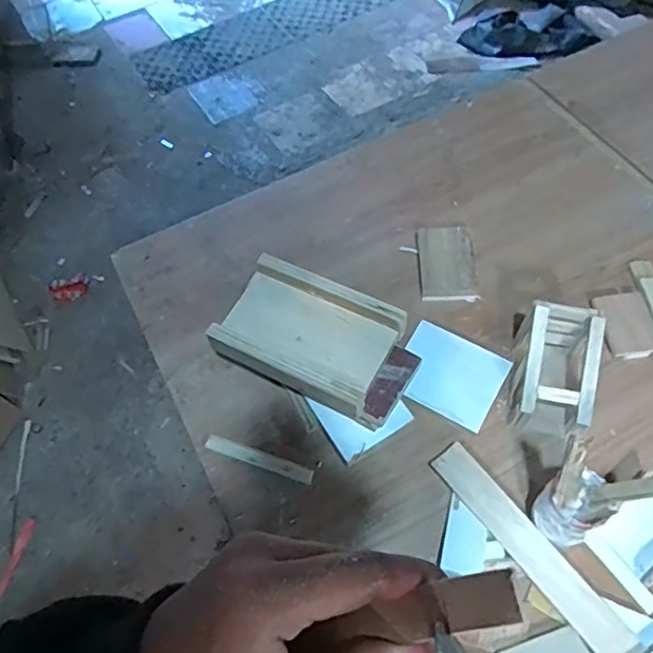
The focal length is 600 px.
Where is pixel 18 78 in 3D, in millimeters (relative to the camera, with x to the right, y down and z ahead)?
(-1211, -975, 2299)

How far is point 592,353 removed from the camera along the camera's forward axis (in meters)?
0.70

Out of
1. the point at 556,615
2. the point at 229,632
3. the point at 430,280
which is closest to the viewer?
the point at 229,632

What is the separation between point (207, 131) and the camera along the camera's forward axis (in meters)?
2.09

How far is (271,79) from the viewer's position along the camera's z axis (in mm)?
2238

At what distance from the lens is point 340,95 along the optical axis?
7.178 feet

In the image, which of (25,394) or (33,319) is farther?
(33,319)

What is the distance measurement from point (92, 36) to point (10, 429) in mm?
1742

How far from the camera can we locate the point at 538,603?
65.3 cm

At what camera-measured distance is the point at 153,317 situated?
0.85 meters

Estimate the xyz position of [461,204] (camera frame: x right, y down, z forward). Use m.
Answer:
(0.211, -0.192, 0.945)

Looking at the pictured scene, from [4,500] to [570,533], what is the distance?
1.37 metres

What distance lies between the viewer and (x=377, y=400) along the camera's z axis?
68.8 cm

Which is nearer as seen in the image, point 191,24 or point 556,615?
point 556,615

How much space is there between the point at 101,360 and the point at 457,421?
1212mm

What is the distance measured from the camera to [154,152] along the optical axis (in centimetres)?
205.8

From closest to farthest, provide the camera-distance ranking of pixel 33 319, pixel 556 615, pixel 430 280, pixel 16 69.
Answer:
1. pixel 556 615
2. pixel 430 280
3. pixel 33 319
4. pixel 16 69

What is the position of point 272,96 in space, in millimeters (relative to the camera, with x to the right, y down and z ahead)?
(-198, -844, 2180)

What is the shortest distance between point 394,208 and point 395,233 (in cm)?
5.2

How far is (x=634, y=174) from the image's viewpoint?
96.4 centimetres

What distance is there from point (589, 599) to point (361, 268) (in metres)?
0.50

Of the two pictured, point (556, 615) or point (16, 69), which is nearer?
point (556, 615)

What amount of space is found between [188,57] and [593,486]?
7.408ft
